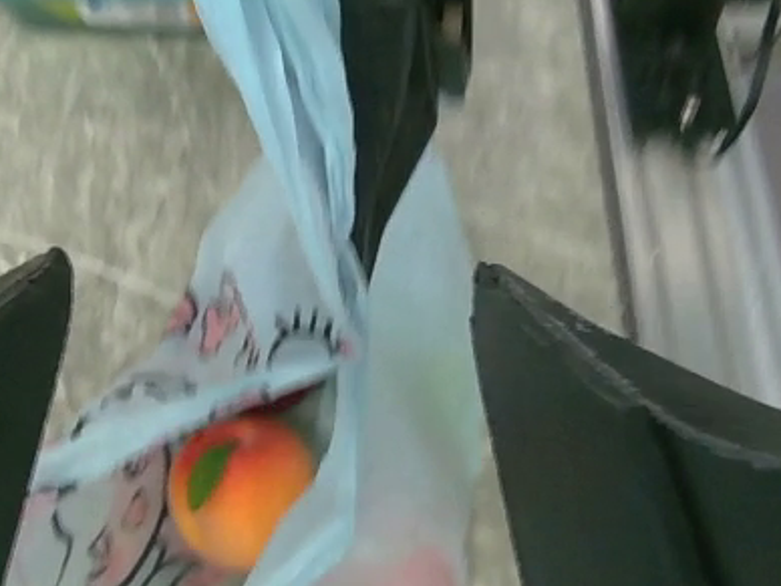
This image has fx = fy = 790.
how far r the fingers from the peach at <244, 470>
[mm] 288 millimetres, roughly.
